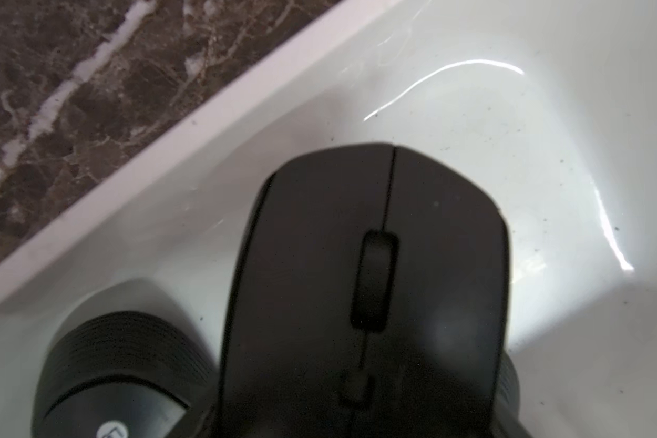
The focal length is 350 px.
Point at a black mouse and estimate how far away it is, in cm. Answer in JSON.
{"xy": [303, 401], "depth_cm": 6.4}
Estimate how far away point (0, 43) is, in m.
0.12
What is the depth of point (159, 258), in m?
0.13
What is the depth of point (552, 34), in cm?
12.0
